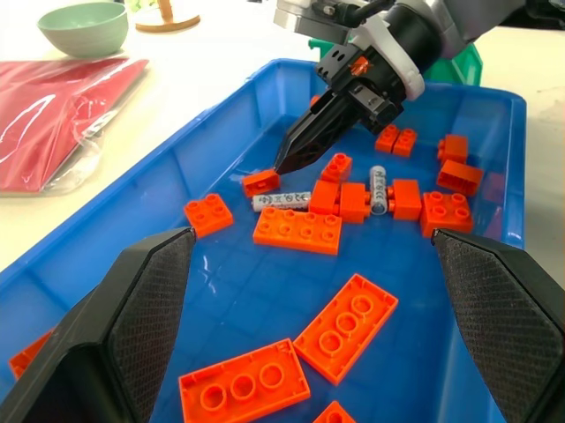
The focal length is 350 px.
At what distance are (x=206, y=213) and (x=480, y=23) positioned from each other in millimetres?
220

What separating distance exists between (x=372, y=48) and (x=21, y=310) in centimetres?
25.3

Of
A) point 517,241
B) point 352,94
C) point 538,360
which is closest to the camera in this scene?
point 538,360

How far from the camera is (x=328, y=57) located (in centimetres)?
24.8

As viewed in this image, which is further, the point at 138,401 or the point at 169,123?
the point at 169,123

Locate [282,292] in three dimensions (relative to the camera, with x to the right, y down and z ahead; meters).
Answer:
(0.002, 0.049, 0.221)

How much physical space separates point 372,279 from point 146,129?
292mm

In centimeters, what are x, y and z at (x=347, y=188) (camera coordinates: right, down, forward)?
(5.2, -2.1, 26.4)

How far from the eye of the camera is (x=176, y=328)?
0.087 metres

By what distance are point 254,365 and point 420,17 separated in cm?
23.3

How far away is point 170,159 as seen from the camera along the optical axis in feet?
0.805

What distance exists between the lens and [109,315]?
0.198 ft

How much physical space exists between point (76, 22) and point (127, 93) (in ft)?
0.732

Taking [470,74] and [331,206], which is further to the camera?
[470,74]

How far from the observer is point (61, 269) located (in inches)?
7.59

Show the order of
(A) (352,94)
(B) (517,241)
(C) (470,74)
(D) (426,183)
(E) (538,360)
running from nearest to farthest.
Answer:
(E) (538,360), (B) (517,241), (A) (352,94), (D) (426,183), (C) (470,74)

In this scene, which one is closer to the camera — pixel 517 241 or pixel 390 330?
pixel 517 241

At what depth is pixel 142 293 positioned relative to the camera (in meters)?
0.068

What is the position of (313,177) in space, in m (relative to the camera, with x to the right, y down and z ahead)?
(0.029, -0.033, 0.297)

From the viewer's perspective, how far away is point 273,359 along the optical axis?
0.180 meters

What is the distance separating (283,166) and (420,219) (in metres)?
0.110

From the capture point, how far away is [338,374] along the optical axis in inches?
6.82

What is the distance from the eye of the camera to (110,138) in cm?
37.3
